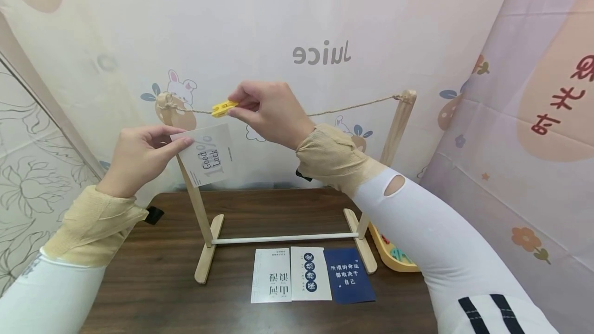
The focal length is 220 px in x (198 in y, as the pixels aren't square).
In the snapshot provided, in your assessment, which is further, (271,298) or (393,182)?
(271,298)

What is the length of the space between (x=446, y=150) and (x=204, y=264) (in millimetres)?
786

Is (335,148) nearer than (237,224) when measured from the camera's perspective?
Yes

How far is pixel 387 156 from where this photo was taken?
16.93 inches

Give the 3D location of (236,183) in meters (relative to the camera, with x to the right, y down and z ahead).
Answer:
(-0.209, 0.071, 0.860)

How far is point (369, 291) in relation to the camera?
51.0 cm

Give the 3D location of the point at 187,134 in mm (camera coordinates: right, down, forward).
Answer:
(-165, -59, 350)

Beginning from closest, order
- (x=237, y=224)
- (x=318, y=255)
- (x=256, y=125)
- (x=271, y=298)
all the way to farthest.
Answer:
(x=256, y=125), (x=271, y=298), (x=318, y=255), (x=237, y=224)

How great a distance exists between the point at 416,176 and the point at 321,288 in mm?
549

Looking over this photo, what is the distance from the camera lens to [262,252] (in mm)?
596

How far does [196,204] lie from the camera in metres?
0.490

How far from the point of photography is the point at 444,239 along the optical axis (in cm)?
23.0

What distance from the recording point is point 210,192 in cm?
81.7

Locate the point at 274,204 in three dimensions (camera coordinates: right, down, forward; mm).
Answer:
(-51, 144, 756)

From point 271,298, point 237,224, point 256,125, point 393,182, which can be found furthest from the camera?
point 237,224

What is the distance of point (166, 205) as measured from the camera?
0.767 m

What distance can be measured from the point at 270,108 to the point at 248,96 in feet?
0.195

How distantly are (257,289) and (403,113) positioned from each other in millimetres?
524

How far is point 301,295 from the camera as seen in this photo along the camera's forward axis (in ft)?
1.650

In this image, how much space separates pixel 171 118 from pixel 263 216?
1.494ft

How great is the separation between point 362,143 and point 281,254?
0.460 m

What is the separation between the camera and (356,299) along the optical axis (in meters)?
0.497
